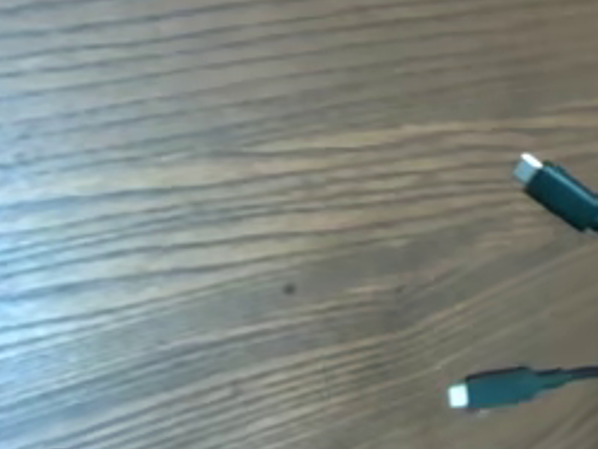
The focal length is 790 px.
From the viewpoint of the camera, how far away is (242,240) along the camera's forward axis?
0.328 meters

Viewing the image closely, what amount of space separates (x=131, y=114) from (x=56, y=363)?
3.72 inches

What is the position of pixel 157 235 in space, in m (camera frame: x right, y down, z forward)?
(-0.050, 0.004, 0.313)

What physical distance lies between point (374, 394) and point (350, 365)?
0.017m

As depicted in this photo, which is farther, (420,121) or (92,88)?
(420,121)

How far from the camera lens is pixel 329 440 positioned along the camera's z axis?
12.95 inches

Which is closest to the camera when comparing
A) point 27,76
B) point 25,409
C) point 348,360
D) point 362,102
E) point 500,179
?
point 25,409

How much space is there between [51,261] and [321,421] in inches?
4.70

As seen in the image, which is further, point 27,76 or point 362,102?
point 362,102

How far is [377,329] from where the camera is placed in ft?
1.142

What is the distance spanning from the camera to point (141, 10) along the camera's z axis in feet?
1.073

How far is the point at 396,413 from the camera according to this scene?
345 mm

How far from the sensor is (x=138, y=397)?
0.300m

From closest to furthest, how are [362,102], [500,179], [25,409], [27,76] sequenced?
[25,409] → [27,76] → [362,102] → [500,179]

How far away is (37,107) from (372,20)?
156 mm

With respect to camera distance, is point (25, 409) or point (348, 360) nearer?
point (25, 409)

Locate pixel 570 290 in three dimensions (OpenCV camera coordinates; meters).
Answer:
(0.146, 0.036, 0.406)

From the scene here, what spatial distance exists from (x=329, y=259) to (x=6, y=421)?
132mm

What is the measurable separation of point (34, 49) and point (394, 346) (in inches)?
7.20

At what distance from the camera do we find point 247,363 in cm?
31.9

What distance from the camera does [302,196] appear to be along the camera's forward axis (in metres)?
0.343

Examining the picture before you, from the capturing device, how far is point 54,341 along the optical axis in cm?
29.2

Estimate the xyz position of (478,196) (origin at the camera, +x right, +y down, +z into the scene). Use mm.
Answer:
(90, -14, 388)
